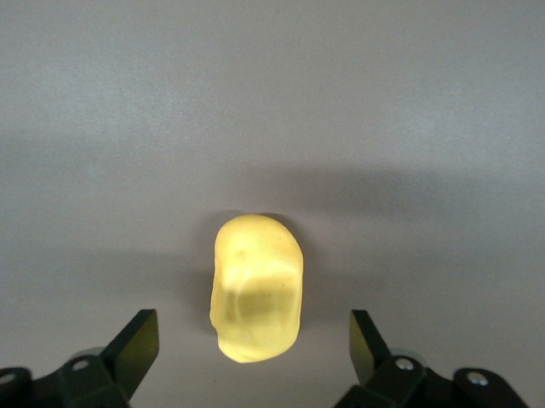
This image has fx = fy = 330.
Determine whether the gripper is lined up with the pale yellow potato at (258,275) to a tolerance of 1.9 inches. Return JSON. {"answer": true}
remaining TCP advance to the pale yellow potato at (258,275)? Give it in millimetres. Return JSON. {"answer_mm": 14}
